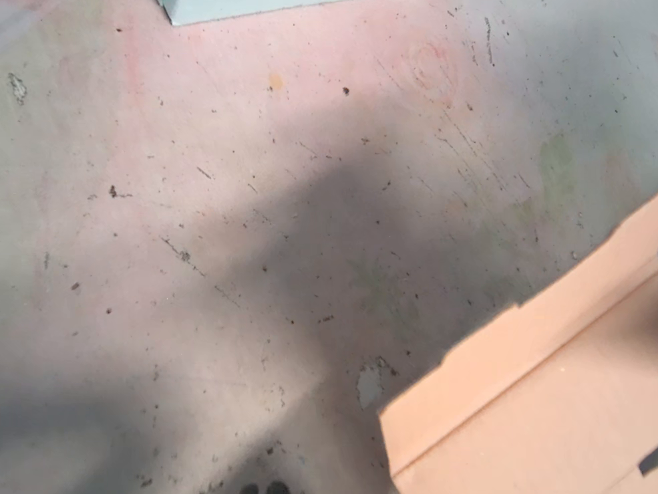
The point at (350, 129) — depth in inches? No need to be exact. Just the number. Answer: 7
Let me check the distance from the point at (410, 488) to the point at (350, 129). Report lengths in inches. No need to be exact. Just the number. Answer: 5
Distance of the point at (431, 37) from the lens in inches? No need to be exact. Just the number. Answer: 9
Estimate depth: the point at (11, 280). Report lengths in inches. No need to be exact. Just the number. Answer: 4
